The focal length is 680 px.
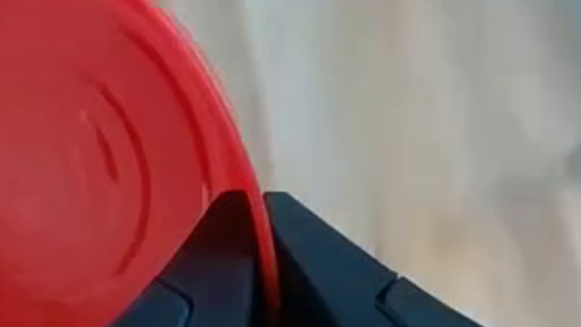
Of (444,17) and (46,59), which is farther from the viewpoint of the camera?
(444,17)

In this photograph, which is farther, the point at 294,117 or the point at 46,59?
the point at 294,117

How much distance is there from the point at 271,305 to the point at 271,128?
28.6 cm

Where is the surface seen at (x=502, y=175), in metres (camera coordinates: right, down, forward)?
(0.102, 0.005, 0.348)

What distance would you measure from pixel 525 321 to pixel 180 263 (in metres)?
0.294

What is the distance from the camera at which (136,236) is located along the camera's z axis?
133mm

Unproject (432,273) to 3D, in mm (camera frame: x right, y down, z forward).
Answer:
(68, 54, 350)

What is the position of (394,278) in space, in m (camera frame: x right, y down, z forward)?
(0.011, 0.013, 0.079)

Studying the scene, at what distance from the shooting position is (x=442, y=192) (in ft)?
1.159

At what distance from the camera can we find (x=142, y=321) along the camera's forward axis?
65 millimetres

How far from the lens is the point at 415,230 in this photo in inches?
13.94

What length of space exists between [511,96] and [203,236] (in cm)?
29.3

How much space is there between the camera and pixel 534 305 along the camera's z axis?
34.0cm

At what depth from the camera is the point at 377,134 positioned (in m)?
0.363

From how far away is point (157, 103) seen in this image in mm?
122

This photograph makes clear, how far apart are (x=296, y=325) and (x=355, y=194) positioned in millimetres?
280

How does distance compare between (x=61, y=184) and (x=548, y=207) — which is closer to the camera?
(x=61, y=184)

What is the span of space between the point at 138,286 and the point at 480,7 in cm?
27.8

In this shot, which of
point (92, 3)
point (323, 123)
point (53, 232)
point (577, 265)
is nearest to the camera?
point (92, 3)

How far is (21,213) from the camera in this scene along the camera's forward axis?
13.4 cm

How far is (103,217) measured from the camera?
133 mm

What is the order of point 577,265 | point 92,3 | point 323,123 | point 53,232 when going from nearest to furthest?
point 92,3, point 53,232, point 577,265, point 323,123

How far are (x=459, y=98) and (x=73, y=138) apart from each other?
0.860 feet
